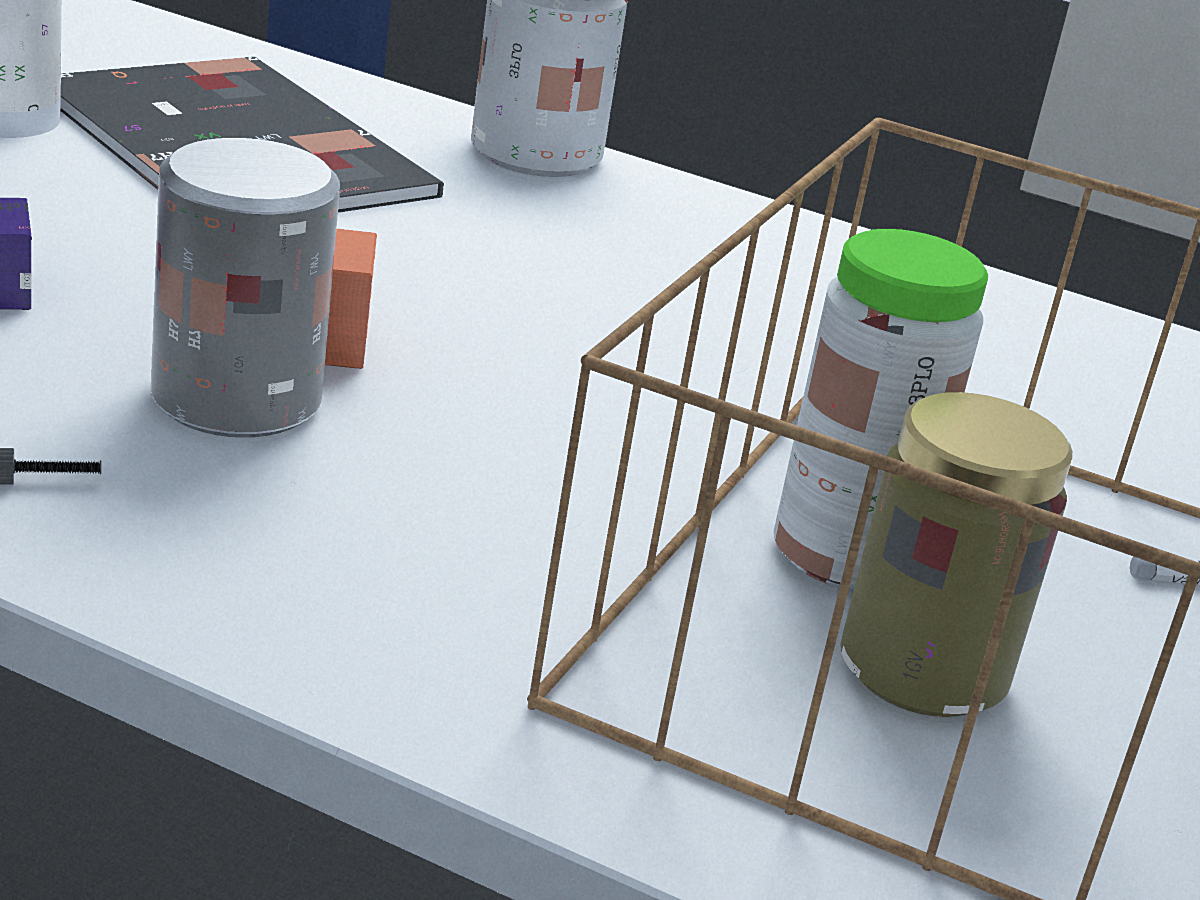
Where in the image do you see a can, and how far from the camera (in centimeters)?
[242,285], 79.1 centimeters

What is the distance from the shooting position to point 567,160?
44.96 inches

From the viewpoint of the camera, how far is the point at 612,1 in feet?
3.649

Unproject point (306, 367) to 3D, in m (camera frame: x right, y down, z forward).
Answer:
(-0.125, -0.035, 0.828)

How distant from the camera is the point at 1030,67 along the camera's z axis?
15.263ft

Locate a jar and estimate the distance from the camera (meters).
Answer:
(871, 376), 0.745 meters

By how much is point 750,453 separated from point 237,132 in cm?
40.6

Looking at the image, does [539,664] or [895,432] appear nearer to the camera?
[539,664]

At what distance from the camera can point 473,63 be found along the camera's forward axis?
4.069 m

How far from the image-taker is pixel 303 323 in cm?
81.5

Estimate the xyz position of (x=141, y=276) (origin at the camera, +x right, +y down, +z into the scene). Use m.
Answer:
(-0.225, -0.085, 0.953)

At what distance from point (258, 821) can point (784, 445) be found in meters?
1.170

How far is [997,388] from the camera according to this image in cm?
98.5

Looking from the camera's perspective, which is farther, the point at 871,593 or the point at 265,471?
the point at 265,471

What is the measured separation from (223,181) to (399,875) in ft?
3.989

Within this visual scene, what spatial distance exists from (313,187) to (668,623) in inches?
9.06

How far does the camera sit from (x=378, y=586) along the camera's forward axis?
74.7 cm

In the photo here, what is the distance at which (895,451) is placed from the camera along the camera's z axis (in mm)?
711

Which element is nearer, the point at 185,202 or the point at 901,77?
the point at 185,202
